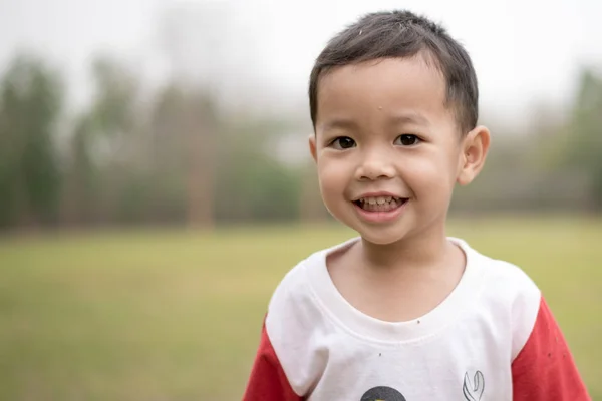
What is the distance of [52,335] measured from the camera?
3473 mm

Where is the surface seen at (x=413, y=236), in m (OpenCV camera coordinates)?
(0.19, 0.06, 1.12)

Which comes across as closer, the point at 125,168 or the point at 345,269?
the point at 345,269

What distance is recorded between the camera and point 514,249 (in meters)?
6.67

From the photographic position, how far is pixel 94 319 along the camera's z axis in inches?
152

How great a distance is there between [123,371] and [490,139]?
227cm

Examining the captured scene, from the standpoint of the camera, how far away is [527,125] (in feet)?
28.3

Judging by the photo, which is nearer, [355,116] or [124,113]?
[355,116]

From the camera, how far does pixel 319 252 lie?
1.22 meters

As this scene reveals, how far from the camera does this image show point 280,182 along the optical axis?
8.66 meters

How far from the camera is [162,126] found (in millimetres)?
8141

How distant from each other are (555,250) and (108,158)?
4.58 m

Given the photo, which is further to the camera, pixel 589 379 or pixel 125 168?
pixel 125 168

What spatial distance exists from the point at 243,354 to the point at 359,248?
2.10 metres

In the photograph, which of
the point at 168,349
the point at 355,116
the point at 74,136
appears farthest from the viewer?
the point at 74,136

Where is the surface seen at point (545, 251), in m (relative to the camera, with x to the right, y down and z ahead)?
(2.35, 0.49, 6.53)

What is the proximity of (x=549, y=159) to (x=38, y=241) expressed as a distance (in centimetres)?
626

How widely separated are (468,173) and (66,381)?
2.18 m

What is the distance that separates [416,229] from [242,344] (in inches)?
95.2

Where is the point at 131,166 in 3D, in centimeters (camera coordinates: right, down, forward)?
(-183, -36, 736)

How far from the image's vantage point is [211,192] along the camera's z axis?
8461mm

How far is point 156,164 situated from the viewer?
795cm

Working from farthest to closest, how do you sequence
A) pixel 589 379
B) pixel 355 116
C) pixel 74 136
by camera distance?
pixel 74 136, pixel 589 379, pixel 355 116
